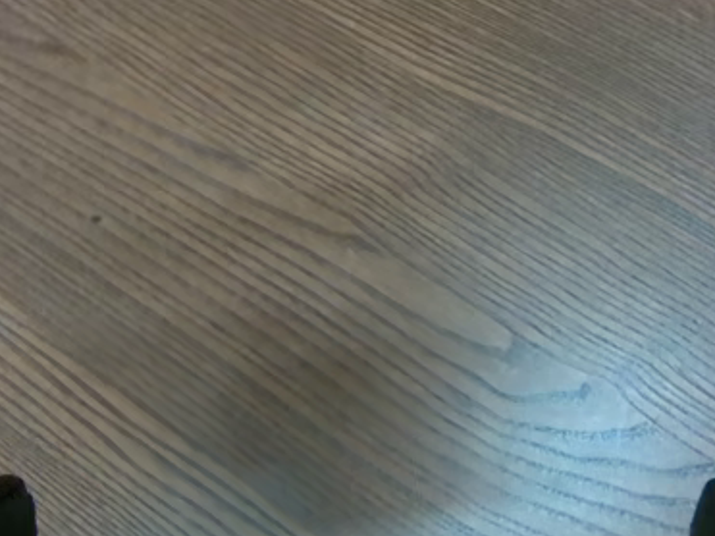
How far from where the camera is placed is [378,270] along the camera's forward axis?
0.286 metres

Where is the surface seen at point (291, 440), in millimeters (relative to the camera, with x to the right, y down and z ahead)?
(-29, 77, 277)

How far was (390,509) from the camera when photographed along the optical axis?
269 millimetres

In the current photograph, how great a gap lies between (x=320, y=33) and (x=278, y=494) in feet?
0.711

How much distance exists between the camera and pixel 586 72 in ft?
0.965

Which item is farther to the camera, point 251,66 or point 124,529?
point 251,66

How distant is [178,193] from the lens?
299 millimetres

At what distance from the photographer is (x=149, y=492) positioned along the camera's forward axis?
0.913 ft

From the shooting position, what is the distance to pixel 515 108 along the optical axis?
294 mm

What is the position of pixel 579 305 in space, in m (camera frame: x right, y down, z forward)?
(0.098, 0.017, 0.278)

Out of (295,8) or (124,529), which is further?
(295,8)

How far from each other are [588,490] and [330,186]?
0.177m

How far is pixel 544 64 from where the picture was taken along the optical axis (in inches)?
11.66

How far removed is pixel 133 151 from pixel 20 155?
59mm

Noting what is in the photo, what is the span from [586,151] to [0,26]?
0.297 metres

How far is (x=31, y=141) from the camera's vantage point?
0.309 metres

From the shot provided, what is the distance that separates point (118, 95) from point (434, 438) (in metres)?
0.223

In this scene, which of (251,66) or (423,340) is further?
(251,66)

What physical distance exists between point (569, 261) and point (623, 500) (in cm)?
10.5

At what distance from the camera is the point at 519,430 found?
0.888 feet

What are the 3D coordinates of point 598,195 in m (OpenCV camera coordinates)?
(0.109, -0.033, 0.285)
